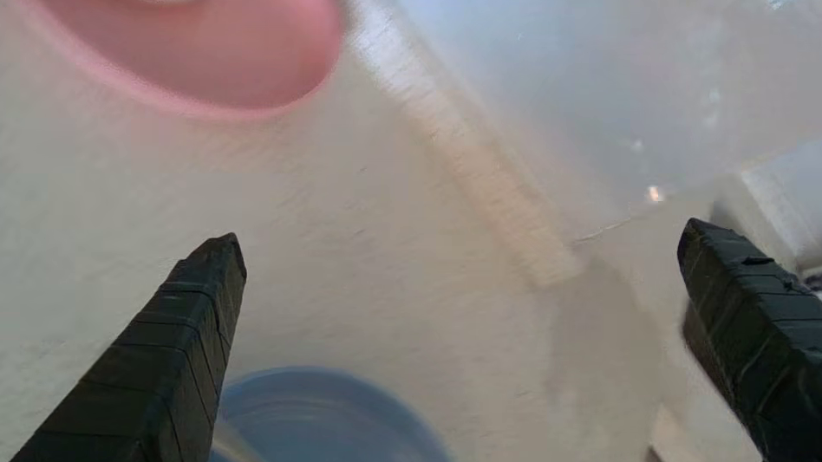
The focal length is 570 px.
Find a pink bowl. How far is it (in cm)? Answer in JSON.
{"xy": [221, 56], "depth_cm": 31.7}
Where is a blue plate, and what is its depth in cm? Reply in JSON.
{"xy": [329, 429], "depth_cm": 27.8}
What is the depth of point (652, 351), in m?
0.51
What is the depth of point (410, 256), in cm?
36.4
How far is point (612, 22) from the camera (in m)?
0.32
